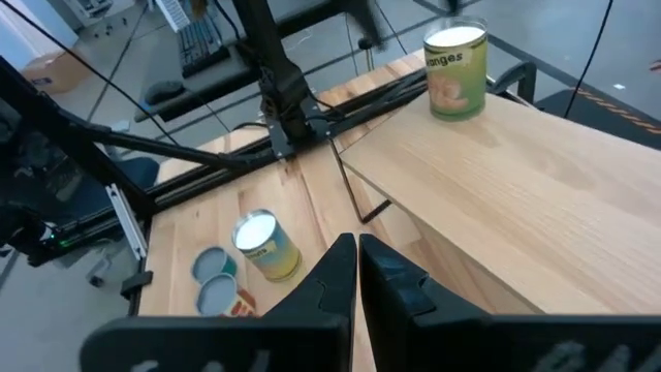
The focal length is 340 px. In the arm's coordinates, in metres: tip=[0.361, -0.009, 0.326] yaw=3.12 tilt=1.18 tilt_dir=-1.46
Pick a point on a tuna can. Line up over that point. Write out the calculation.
Tuna can: pixel (225, 300)
Spot straight below the gripper: below the picture
Gap right in the picture ≈ -0.244 m
Gap up in the picture ≈ 0.155 m
Picture right, in the arm's axes = (cos(yaw), sin(yaw)) = (cos(3.12), sin(3.12)) = (-1.000, 0.022)
Picture up, in the arm's axes = (-sin(yaw), cos(yaw)) = (-0.022, -1.000)
Move = gap right × picture right + gap up × picture up = -0.244 × (-1.000, 0.022) + 0.155 × (-0.022, -1.000) = (0.241, -0.160) m
Target = tip + move = (0.361, -0.009) + (0.241, -0.160) = (0.602, -0.169) m
Length of the move = √(0.241² + (-0.160)²) = 0.289 m
Lined up already (within 0.02 m)? 0.289 ≥ 0.02, so no
